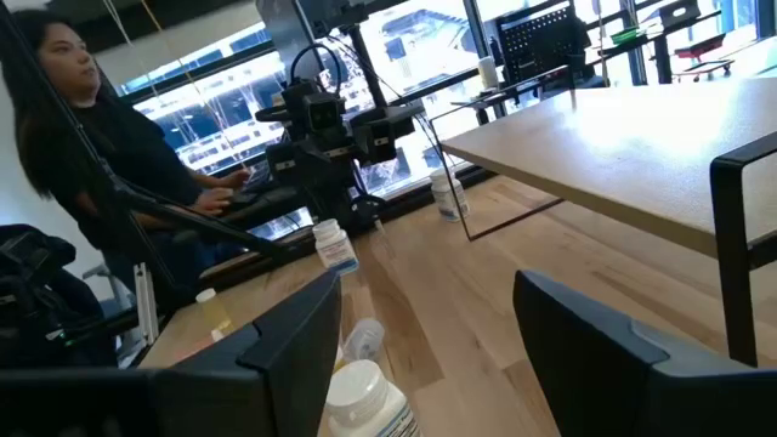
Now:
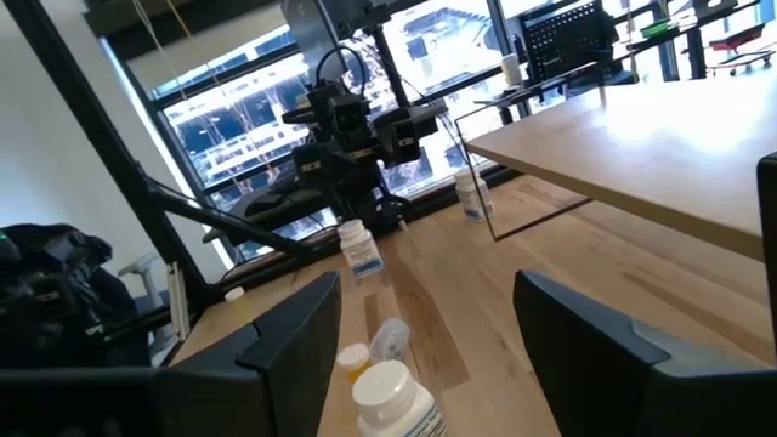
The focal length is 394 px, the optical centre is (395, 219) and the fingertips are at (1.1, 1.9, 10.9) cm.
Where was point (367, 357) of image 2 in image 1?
[340, 357]
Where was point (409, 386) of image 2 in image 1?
[381, 386]
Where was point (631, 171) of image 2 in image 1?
[600, 172]
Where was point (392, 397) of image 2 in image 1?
[364, 397]
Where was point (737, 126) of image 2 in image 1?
[702, 129]
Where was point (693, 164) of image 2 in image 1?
[659, 165]
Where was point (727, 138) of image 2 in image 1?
[694, 141]
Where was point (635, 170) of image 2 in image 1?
[604, 171]
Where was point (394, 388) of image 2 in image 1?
[366, 388]
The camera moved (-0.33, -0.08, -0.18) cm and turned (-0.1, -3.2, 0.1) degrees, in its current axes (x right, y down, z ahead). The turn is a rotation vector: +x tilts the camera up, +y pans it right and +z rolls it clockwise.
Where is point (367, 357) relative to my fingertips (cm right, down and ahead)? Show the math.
Match in image 1: (340, 357)
Lens distortion: small
Without the rotation = (340, 357) rotated by (0.1, 3.2, -0.1) degrees = (363, 355)
Shift in x = 363 - 367 = -4 px, too small to triangulate
Depth ≈ 32.7 cm
Right of the camera = (x - centre x) * depth / focal length = (367 - 395) * 32.7 / 394 = -2.3 cm
Down from the camera = (y - centre y) * depth / focal length = (357 - 219) * 32.7 / 394 = 11.5 cm
From the fingertips = (right, down, depth) - fingertips = (-2.3, 11.5, 32.7) - (1.1, 1.9, 10.9) = (-3.4, 9.6, 21.8) cm
Between the fingers? no
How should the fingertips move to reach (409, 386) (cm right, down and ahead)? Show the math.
Match in image 1: (381, 386)
Lens distortion: small
Without the rotation = (381, 386) rotated by (0.1, 3.2, -0.1) degrees = (403, 385)
Shift in x = 403 - 409 = -6 px, too small to triangulate
Depth ≈ 24.8 cm
Right of the camera = (x - centre x) * depth / focal length = (409 - 395) * 24.8 / 394 = 0.9 cm
Down from the camera = (y - centre y) * depth / focal length = (386 - 219) * 24.8 / 394 = 10.5 cm
From the fingertips = (right, down, depth) - fingertips = (0.9, 10.5, 24.8) - (1.1, 1.9, 10.9) = (-0.2, 8.6, 13.9) cm
Between the fingers? no
